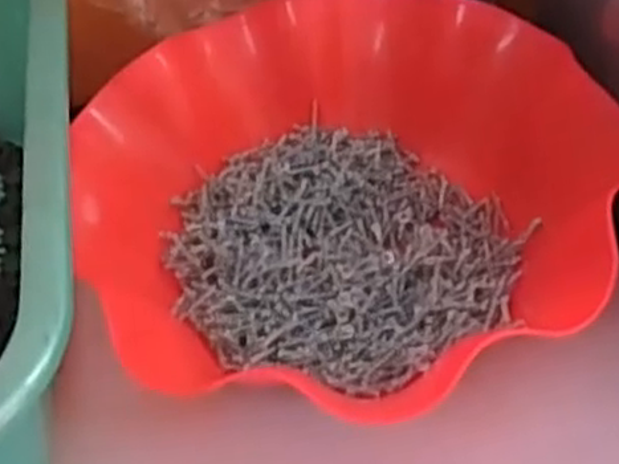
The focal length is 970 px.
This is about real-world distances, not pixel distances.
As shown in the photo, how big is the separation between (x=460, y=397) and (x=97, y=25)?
0.27 meters

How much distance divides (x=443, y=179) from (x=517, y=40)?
2.77 inches

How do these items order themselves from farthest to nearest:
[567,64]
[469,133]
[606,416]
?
[469,133] → [567,64] → [606,416]

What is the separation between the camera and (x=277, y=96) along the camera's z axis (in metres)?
0.47

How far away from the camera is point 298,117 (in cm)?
47.0

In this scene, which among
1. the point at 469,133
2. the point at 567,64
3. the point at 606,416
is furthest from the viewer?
the point at 469,133

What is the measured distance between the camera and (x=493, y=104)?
43.3 cm

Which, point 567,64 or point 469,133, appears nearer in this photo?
point 567,64

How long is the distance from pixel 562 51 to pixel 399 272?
11.5cm

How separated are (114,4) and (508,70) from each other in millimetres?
203

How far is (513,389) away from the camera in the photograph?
1.196 feet

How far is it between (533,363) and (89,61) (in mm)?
282

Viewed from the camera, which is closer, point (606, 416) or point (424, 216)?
point (606, 416)

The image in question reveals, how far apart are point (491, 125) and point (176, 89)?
144 millimetres

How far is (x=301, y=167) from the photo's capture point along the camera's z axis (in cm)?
44.5

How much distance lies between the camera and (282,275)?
40.1 centimetres

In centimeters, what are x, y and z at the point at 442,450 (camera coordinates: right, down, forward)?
(4.9, 8.0, 35.3)

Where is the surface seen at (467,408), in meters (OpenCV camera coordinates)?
(0.060, 0.067, 0.362)

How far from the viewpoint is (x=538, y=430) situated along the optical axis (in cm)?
35.3

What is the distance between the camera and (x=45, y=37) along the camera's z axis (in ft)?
1.32

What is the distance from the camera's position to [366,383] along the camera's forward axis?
0.36m

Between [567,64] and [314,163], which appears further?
[314,163]

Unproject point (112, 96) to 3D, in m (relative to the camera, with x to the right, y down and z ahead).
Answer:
(-0.087, -0.060, 0.433)
